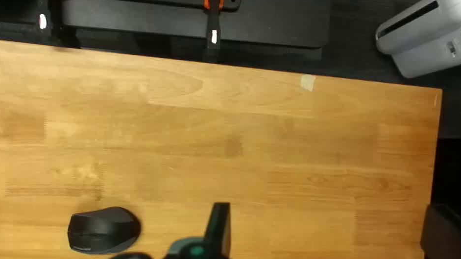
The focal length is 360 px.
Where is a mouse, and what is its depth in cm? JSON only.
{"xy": [104, 229], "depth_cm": 52.6}
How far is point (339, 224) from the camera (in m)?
0.63
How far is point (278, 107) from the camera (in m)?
0.59
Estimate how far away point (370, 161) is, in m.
0.63
